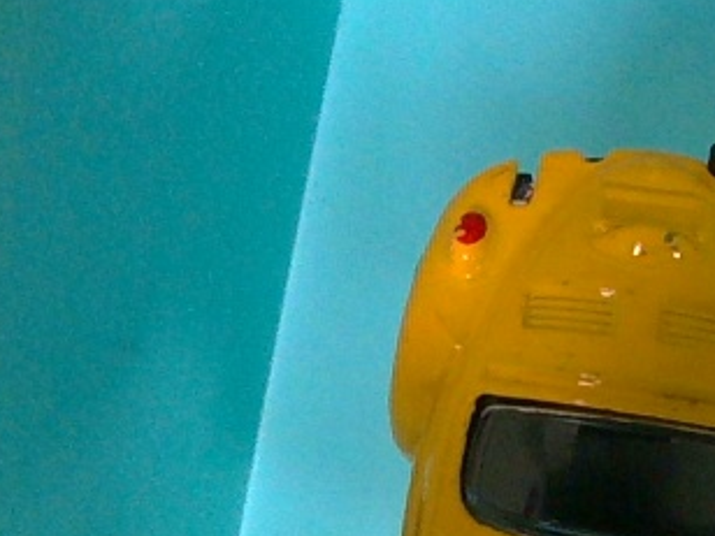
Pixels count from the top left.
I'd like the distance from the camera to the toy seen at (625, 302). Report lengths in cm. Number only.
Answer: 7.7
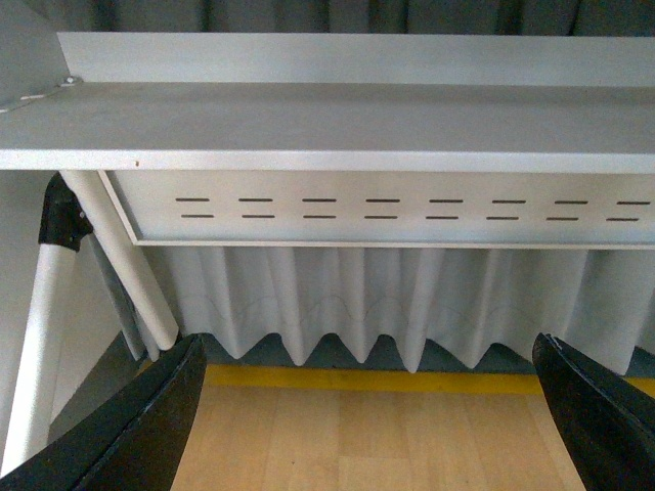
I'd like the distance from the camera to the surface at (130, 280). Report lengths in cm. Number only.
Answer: 61.4
